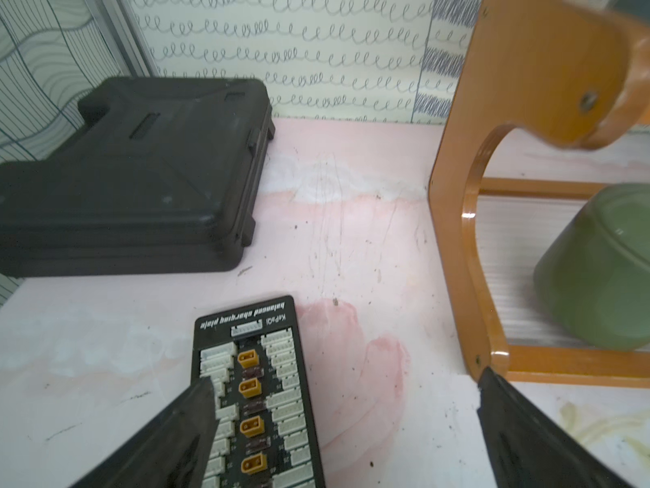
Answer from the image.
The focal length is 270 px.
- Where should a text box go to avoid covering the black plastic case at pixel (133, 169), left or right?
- right
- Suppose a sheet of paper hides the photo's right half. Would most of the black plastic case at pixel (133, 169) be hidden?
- no
